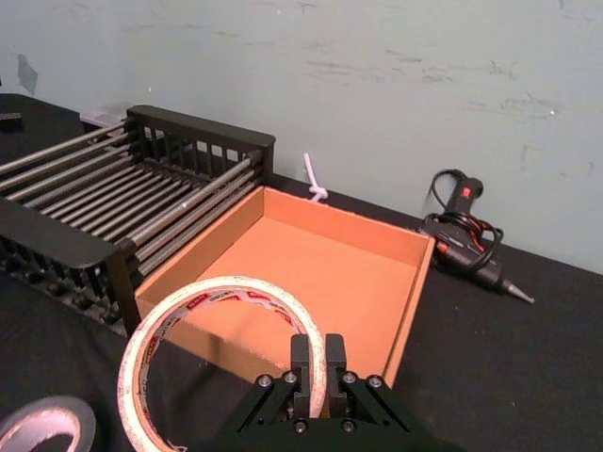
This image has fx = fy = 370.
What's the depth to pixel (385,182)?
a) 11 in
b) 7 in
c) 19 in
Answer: c
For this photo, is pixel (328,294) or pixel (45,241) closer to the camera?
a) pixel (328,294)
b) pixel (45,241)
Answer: b
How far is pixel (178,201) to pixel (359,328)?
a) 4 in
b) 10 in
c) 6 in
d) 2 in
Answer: b
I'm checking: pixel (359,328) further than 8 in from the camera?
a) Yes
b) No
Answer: a
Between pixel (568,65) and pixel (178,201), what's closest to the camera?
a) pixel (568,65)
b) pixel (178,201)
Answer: a
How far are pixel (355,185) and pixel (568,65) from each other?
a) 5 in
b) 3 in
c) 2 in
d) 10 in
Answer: d
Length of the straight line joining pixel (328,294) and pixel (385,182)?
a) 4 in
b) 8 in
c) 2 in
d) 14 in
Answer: b
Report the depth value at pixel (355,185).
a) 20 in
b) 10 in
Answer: a
